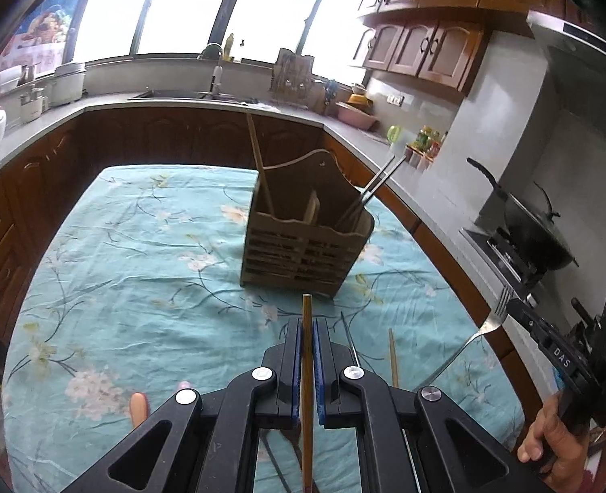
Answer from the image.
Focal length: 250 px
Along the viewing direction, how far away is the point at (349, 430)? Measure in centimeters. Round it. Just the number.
23
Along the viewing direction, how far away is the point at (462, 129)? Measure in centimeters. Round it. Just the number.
89
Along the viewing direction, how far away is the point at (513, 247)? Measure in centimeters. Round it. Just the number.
61
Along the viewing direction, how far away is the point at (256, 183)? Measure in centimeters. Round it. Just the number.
30
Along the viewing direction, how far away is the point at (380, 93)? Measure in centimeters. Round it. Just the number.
177
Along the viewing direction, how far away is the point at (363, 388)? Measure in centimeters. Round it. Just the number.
7
